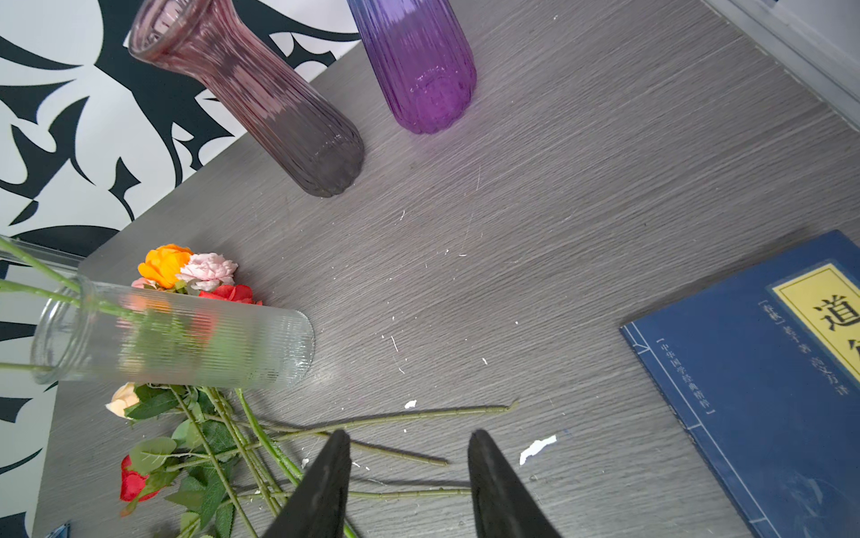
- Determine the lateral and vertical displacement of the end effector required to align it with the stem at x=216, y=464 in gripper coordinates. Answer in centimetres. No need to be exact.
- 22 centimeters left, 25 centimeters down
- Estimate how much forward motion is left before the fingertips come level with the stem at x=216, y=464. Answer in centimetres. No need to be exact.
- 15 centimeters
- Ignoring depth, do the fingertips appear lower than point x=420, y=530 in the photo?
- no
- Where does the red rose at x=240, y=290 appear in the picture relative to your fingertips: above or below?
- above
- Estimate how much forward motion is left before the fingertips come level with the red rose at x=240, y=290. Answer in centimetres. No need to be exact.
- 28 centimeters
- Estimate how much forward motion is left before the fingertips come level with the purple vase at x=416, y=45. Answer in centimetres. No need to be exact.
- 27 centimeters
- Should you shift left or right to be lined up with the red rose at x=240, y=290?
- left
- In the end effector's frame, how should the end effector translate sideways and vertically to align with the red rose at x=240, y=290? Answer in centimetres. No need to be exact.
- 22 centimeters left, 11 centimeters down
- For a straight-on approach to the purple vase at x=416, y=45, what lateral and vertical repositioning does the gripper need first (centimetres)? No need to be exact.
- 1 centimeter to the right / 14 centimeters up
